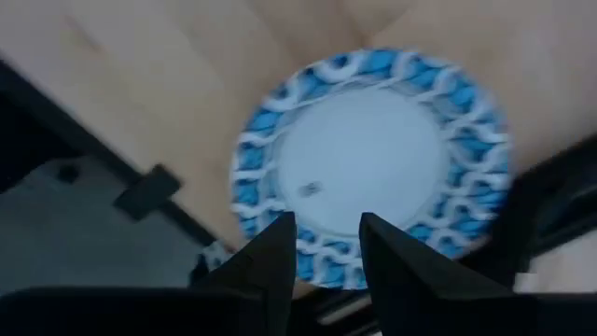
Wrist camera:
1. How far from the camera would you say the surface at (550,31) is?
19.1cm.
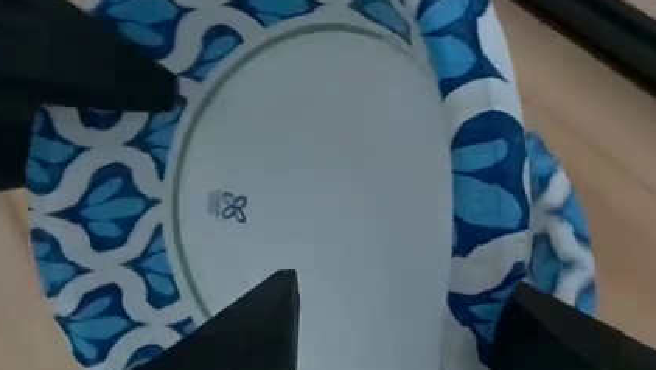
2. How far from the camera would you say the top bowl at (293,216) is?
15.7cm.
